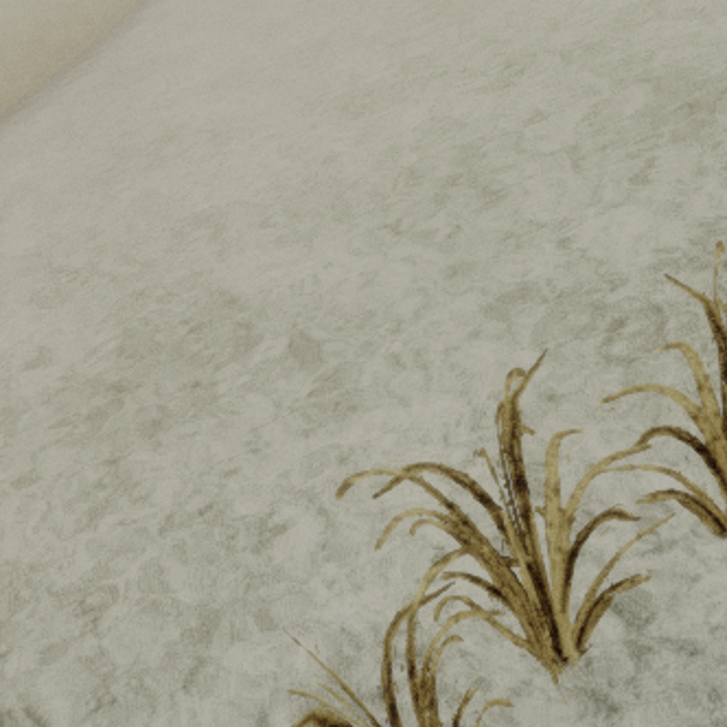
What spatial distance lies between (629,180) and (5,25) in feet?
79.1

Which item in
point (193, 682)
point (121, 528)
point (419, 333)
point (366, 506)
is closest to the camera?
point (193, 682)

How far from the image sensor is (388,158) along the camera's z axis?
7141 millimetres

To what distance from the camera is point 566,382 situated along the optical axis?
4.34m

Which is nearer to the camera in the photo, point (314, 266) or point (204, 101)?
point (314, 266)

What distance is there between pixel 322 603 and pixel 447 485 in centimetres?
93

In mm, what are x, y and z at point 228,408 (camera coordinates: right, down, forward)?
(-1004, 309, 5122)

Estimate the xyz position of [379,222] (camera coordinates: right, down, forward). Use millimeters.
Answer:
(130, -1303, 6296)

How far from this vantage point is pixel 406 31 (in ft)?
32.3

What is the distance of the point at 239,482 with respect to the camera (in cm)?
457

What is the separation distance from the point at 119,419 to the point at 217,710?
255cm

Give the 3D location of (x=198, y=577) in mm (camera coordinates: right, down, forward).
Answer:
(-979, 1222, 4151)

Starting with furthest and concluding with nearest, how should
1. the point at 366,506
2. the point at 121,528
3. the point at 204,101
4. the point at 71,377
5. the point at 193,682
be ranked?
1. the point at 204,101
2. the point at 71,377
3. the point at 121,528
4. the point at 366,506
5. the point at 193,682

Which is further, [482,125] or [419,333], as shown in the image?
[482,125]

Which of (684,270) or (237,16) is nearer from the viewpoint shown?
(684,270)

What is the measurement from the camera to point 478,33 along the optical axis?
886 cm

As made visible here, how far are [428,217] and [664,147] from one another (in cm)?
195

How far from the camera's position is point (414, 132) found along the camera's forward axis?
291 inches

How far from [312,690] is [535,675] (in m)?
1.03

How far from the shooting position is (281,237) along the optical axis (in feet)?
21.9

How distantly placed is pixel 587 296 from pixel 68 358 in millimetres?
4504

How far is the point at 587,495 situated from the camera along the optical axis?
149 inches

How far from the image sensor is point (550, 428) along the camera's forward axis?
414 cm
